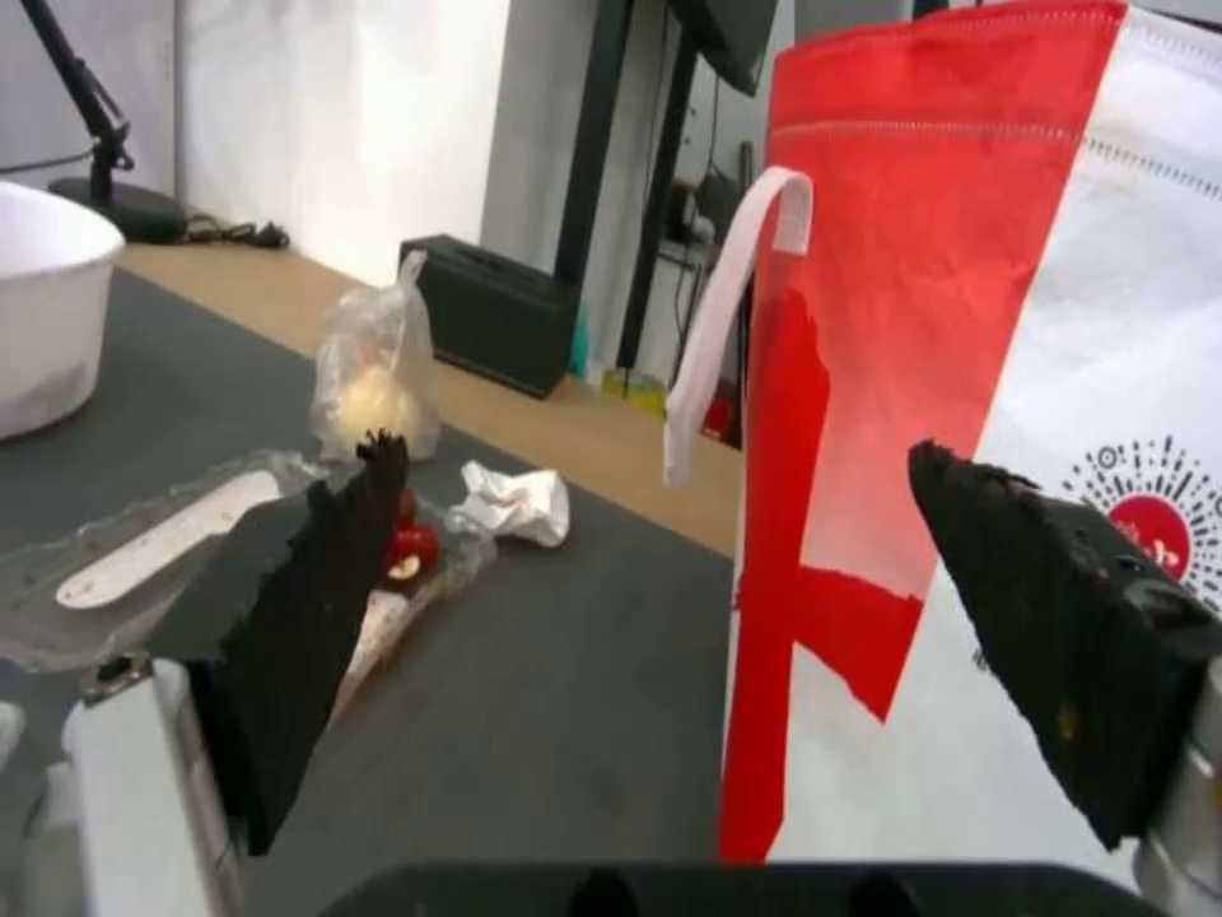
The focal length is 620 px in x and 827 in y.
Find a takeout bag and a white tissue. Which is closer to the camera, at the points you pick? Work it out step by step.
Takeout bag: pixel (990, 265), depth ≈ 17.5 cm
White tissue: pixel (528, 504), depth ≈ 49.8 cm
Compare the depths: 17.5 < 49.8
Closer: takeout bag
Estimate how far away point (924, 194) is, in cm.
19.1
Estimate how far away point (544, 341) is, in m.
0.757
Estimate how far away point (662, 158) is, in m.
1.403
